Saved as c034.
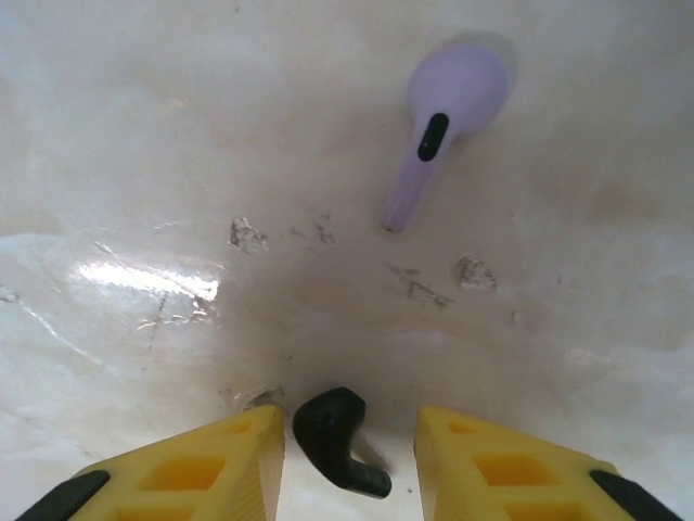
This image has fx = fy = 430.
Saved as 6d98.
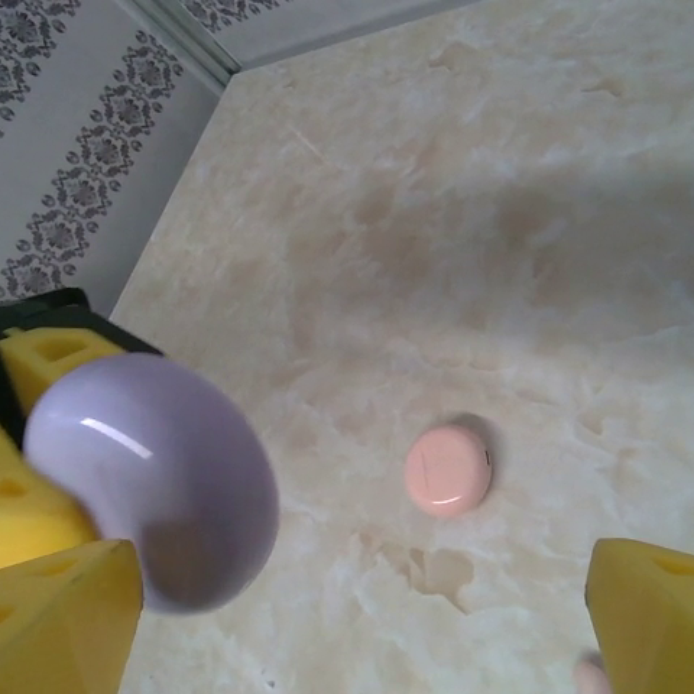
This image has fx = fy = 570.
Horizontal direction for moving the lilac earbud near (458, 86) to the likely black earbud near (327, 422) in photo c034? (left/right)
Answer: left
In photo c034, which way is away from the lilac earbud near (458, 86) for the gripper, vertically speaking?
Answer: down
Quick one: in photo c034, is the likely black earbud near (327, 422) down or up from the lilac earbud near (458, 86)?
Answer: down
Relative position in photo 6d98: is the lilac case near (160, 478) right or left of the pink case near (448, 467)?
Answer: left
